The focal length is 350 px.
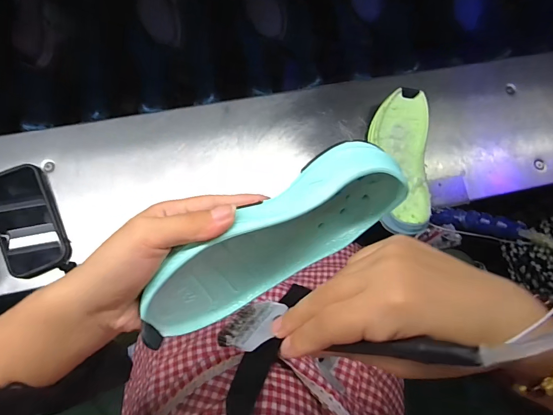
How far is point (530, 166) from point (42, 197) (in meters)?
0.785

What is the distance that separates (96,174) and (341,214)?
420mm

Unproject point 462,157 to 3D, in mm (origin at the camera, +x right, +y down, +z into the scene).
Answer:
(312, -84, 592)

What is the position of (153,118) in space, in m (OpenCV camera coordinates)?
(-0.193, -0.139, 0.544)

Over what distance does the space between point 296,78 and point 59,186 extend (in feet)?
1.418

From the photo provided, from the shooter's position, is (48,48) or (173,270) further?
(48,48)

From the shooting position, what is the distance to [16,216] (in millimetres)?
496

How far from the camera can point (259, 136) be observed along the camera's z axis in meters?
0.559

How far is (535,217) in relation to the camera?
835mm

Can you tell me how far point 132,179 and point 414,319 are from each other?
47.5cm

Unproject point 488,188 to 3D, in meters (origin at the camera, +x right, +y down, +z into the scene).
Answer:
(0.349, -0.032, 0.581)

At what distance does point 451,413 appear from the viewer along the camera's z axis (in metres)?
0.550

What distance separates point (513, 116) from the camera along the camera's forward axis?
613mm

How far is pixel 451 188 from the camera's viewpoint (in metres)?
0.571

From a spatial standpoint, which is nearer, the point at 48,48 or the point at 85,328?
the point at 85,328

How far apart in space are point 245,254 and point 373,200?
104mm

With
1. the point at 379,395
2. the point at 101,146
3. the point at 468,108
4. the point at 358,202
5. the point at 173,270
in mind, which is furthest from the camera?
the point at 468,108

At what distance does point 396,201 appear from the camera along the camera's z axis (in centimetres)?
25.7

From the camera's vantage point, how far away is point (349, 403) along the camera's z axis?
1.287 feet

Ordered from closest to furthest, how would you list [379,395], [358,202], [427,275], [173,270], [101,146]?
[427,275] < [173,270] < [358,202] < [379,395] < [101,146]

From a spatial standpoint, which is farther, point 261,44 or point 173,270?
point 261,44

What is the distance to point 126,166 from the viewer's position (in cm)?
53.7

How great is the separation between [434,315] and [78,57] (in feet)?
2.209
